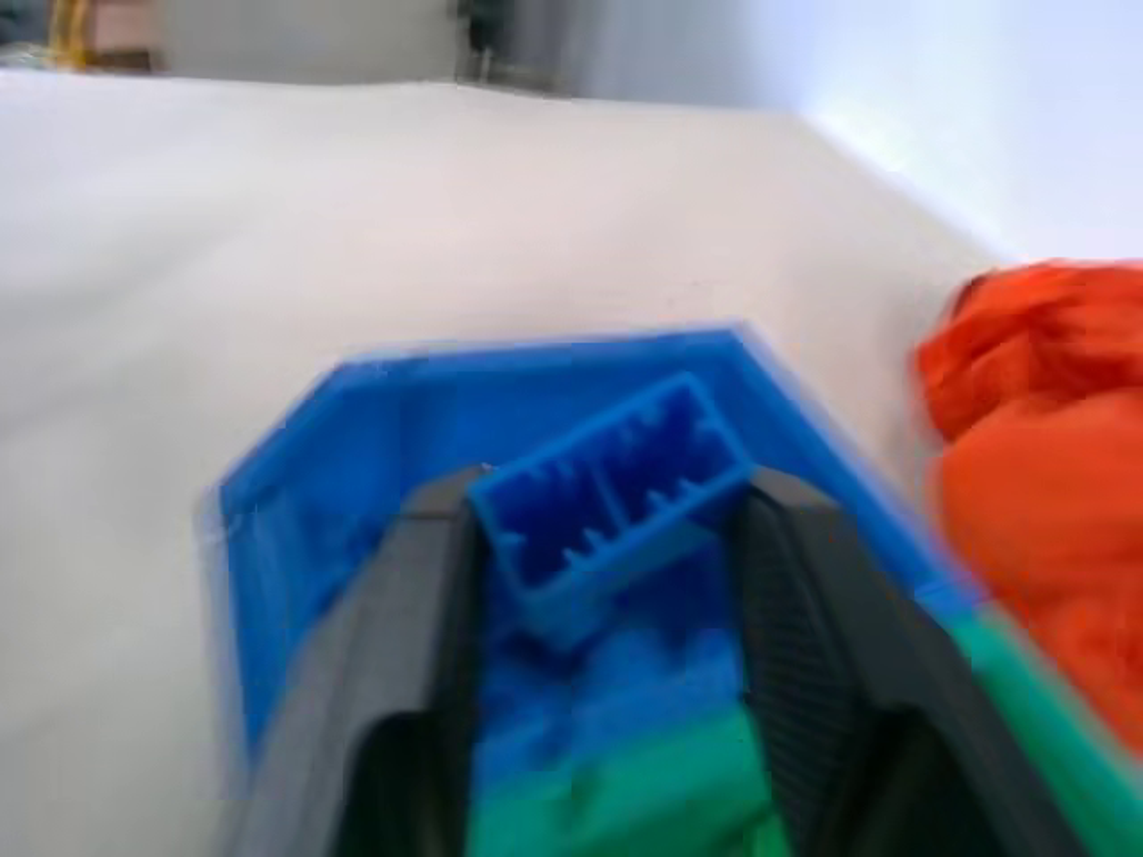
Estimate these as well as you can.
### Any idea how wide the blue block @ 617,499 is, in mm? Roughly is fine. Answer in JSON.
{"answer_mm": 21}

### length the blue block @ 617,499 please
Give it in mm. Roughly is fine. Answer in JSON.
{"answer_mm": 33}

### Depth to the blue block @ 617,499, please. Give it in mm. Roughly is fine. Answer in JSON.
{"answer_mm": 92}

